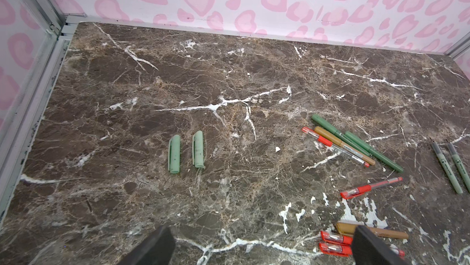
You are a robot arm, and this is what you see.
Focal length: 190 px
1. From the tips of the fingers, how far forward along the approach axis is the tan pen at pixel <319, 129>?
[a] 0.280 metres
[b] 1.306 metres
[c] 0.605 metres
a
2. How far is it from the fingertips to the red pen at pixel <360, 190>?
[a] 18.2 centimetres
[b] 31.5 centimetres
b
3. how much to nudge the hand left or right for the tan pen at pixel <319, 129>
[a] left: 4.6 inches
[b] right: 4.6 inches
b
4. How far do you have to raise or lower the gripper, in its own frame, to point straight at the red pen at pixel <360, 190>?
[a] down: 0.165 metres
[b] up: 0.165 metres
a
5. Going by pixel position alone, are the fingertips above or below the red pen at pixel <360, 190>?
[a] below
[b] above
a
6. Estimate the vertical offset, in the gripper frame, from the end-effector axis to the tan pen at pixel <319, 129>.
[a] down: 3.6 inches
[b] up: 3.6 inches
a
